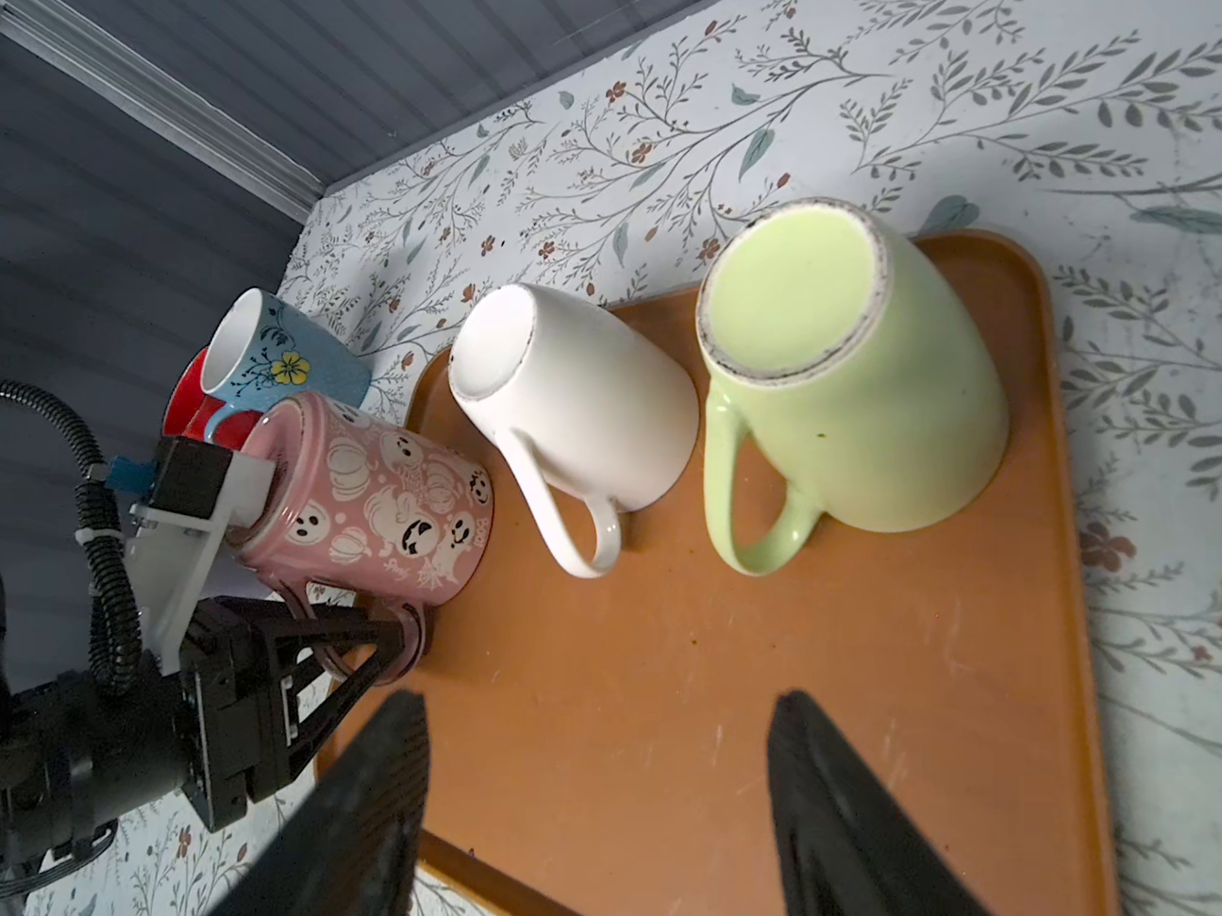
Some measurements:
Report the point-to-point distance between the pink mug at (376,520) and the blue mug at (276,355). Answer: 20.3 cm
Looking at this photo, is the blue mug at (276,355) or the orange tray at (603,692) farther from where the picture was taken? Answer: The blue mug
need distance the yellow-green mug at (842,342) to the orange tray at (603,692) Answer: 19.6 cm
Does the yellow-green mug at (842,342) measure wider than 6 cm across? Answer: Yes
